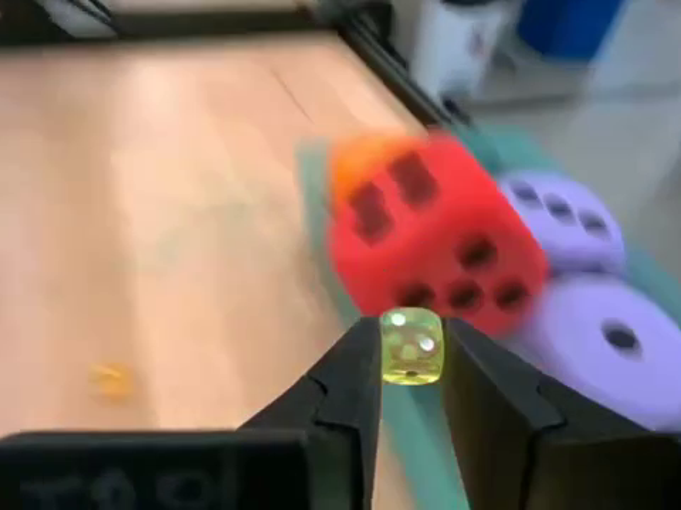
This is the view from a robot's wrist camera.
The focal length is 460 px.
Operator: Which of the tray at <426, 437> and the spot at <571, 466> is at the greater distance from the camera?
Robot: The tray at <426, 437>
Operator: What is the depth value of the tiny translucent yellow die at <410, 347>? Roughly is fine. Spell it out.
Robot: Four inches
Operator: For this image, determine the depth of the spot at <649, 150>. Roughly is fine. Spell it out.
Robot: Eighty-six inches
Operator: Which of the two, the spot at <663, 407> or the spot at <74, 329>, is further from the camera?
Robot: The spot at <74, 329>
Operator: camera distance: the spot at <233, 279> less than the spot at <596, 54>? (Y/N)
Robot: Y
